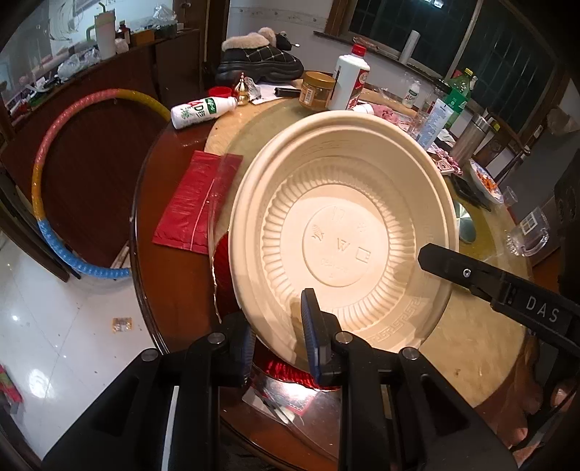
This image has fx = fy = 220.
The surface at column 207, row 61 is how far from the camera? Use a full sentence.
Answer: Seen from the camera, the surface at column 207, row 61 lies at a depth of 1.124 m.
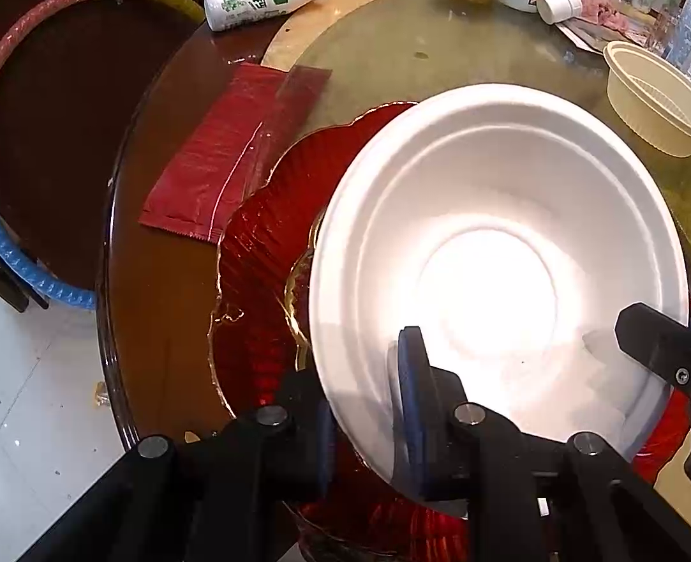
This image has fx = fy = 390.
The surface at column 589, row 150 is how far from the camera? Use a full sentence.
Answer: Seen from the camera, the surface at column 589, row 150 lies at a depth of 0.114 m.
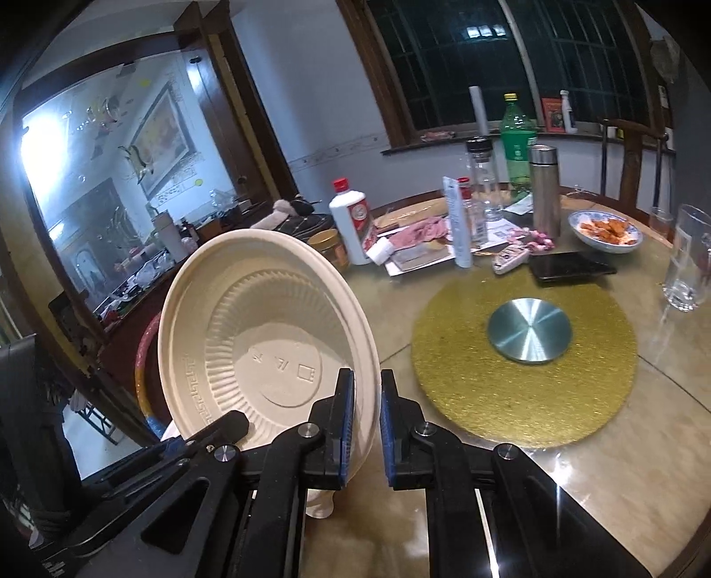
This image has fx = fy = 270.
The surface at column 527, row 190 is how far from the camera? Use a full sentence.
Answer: Seen from the camera, the surface at column 527, row 190 lies at a depth of 0.606 m.
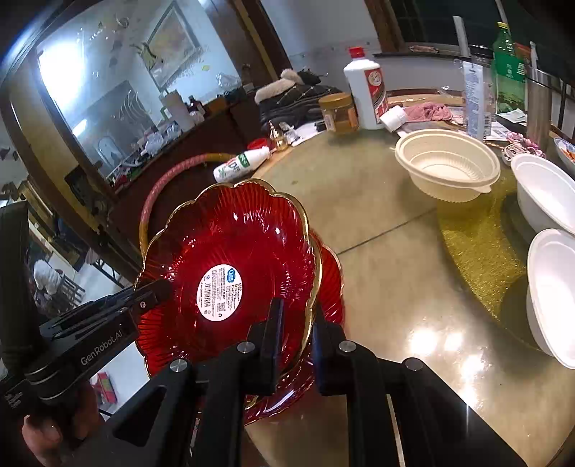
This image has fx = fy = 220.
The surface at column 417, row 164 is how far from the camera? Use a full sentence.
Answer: Seen from the camera, the surface at column 417, row 164 lies at a depth of 0.270 m.
